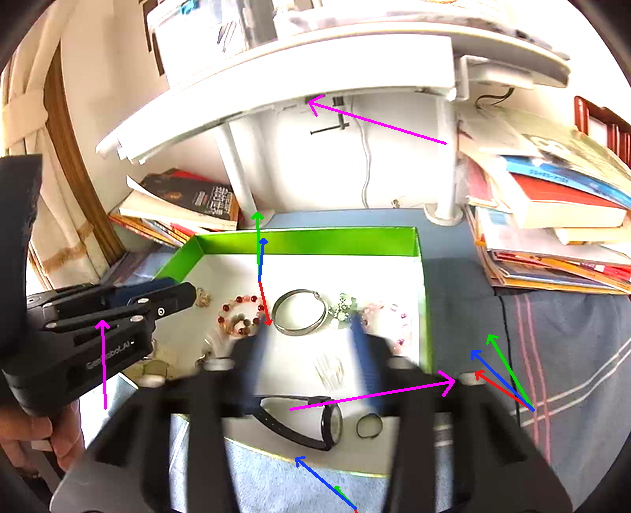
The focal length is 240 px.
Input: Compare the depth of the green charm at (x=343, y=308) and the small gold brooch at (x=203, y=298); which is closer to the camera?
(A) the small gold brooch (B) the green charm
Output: B
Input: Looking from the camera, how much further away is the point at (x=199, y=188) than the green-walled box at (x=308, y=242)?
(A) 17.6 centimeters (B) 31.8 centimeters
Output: A
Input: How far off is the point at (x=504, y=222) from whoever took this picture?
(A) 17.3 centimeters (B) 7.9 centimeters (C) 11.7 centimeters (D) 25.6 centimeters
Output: A
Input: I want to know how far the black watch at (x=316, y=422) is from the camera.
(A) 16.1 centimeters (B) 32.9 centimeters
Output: A
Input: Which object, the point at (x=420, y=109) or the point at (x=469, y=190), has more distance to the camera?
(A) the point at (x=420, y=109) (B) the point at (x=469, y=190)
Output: A
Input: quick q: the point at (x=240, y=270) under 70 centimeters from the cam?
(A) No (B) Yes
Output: B
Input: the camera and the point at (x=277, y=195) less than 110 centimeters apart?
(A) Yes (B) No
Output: A
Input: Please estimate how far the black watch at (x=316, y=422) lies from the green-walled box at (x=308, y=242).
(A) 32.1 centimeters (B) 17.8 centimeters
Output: B
